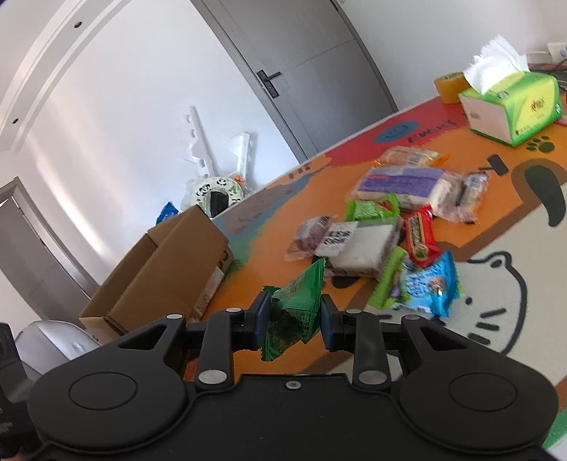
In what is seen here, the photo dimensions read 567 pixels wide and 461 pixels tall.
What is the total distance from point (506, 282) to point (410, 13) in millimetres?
1287

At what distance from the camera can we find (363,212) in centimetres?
25.9

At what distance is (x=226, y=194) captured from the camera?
1832mm

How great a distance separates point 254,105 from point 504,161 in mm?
1819

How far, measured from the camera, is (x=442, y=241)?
20.2cm

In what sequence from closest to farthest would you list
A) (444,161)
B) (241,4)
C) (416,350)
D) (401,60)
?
(416,350)
(444,161)
(401,60)
(241,4)

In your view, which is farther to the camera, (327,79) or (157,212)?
(157,212)

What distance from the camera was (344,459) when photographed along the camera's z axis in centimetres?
3.3

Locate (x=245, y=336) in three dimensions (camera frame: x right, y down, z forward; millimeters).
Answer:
(-14, 39, 95)

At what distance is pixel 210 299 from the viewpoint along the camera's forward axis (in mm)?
340

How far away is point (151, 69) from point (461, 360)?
224.8 cm

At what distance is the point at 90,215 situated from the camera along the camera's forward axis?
7.045ft

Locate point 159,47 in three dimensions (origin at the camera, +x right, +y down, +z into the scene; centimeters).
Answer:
(-92.9, -135.0, 153.7)

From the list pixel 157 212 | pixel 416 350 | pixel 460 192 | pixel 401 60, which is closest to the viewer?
pixel 416 350

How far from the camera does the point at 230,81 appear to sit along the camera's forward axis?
1700mm

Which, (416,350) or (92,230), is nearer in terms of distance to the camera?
(416,350)

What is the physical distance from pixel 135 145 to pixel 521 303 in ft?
7.633

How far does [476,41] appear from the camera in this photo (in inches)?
23.13

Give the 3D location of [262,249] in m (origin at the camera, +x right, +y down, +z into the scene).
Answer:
(-0.029, 0.026, 0.379)

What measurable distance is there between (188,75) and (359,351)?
6.850 feet

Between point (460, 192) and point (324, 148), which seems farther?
point (324, 148)

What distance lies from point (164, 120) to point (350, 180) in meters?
1.880

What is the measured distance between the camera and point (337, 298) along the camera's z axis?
0.739 ft
